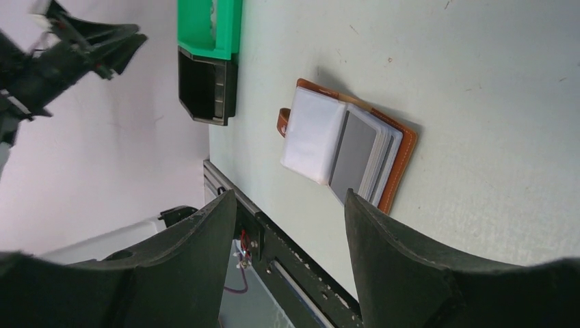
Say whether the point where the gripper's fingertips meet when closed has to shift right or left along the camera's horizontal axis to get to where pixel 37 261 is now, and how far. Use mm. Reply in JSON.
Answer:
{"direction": "left", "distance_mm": 31}

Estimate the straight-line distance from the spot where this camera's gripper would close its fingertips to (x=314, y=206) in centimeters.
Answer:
22.9

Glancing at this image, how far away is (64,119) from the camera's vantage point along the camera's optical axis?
0.652m

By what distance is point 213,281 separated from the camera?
106 millimetres

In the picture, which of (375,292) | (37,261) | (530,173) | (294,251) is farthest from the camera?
(294,251)

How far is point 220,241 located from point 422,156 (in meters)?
0.178

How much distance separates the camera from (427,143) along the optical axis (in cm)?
22.5

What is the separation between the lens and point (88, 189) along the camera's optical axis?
2.349 ft

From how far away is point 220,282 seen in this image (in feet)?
0.383

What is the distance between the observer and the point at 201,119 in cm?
56.1

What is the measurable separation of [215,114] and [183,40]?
0.182 metres

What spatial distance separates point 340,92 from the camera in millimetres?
295

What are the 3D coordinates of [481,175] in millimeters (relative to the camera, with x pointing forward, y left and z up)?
(193, -125, -7)

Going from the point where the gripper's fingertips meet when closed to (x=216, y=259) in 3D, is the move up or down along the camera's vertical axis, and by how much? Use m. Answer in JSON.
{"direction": "down", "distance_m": 0.019}

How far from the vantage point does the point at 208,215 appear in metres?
0.106

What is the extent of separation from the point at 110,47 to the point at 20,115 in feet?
0.565

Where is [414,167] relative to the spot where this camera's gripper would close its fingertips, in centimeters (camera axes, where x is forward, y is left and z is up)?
(8.9, -10.0, 1.4)

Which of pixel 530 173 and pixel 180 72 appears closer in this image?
pixel 530 173

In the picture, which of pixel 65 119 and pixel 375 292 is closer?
pixel 375 292

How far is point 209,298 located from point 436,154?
18.9cm

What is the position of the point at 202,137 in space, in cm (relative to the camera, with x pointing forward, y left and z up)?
(82.2, 25.2, 7.4)

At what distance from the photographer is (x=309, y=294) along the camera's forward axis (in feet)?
1.323

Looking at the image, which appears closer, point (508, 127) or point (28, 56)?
point (508, 127)

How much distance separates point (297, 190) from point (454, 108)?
0.240 m

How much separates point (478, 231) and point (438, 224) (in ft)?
0.099

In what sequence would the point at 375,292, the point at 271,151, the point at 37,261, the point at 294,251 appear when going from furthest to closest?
the point at 271,151 → the point at 294,251 → the point at 375,292 → the point at 37,261

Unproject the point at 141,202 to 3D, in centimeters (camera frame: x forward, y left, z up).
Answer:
(79.0, 40.7, -10.4)
